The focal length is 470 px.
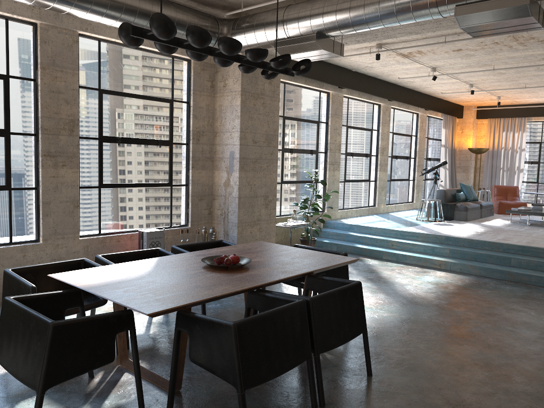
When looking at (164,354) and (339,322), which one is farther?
(164,354)

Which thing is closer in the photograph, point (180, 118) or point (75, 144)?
point (75, 144)

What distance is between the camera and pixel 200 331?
287 cm

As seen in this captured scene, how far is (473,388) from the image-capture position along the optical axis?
3.58 m

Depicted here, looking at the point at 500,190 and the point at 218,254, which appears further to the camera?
the point at 500,190

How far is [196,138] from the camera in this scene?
7224 mm

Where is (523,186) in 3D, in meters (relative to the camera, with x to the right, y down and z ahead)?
(7.86, -0.54, 14.73)

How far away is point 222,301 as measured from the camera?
18.3 ft

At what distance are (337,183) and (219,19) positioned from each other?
4873mm

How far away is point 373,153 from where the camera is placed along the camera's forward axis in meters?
11.6

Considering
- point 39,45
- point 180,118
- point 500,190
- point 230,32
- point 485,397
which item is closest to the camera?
point 485,397

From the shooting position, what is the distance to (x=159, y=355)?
400cm

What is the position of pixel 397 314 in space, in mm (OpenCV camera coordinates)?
(1413, 1240, 5297)

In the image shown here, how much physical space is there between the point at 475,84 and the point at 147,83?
322 inches

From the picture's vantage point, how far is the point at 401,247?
8.50 m

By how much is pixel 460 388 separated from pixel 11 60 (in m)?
5.51

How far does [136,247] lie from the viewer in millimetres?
6567

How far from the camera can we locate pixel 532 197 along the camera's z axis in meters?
14.6

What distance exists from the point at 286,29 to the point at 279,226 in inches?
135

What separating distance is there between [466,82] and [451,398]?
9298 mm

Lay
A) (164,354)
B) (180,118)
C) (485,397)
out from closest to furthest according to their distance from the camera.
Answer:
(485,397) < (164,354) < (180,118)

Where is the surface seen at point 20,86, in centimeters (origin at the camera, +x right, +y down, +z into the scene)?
(-284, -133, 532)

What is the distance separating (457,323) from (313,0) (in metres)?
4.04
